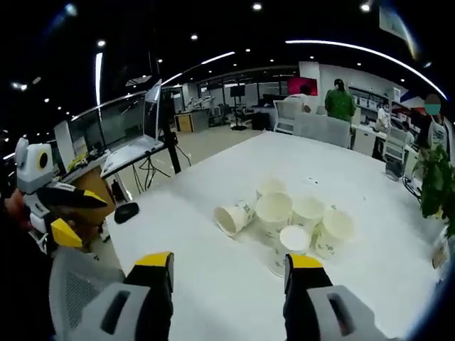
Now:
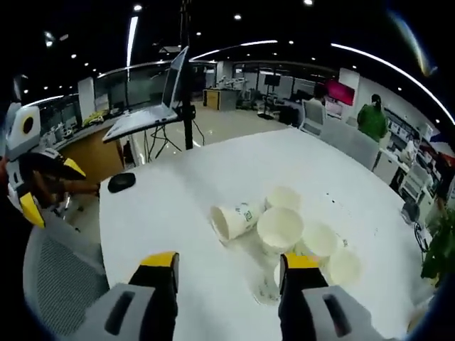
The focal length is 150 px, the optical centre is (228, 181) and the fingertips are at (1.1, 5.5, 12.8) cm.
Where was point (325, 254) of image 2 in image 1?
[317, 217]
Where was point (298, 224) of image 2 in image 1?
[288, 201]
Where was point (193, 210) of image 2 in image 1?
[198, 218]
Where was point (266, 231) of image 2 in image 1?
[263, 214]
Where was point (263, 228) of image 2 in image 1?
[261, 211]
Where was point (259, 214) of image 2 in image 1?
[255, 204]
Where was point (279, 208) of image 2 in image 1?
[268, 194]
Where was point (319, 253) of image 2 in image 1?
[311, 217]
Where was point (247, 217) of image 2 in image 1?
[246, 209]
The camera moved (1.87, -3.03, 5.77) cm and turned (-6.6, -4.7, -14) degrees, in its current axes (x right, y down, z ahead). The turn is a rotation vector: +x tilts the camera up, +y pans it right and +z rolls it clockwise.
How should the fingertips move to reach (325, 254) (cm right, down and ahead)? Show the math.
Same point in image 1: (317, 217)
Lens distortion: too large to triangulate
Estimated depth ≈ 17.2 cm
Right of the camera ≈ 14.9 cm
Down from the camera ≈ 11.1 cm
Offset = (right, down, depth) − fingertips = (14.9, 11.1, 17.2) − (1.1, 5.5, 12.8) = (13.8, 5.6, 4.4) cm
If I closed now, would that point be between the fingertips? no
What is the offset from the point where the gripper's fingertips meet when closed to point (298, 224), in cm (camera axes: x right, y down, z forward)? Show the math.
Same point in image 1: (288, 201)
Lens distortion: too large to triangulate
Estimated depth ≈ 21.3 cm
Right of the camera ≈ 11.3 cm
Down from the camera ≈ 6.7 cm
Offset = (right, down, depth) − fingertips = (11.3, 6.7, 21.3) − (1.1, 5.5, 12.8) = (10.2, 1.2, 8.5) cm
If I closed now, would that point be between the fingertips? no
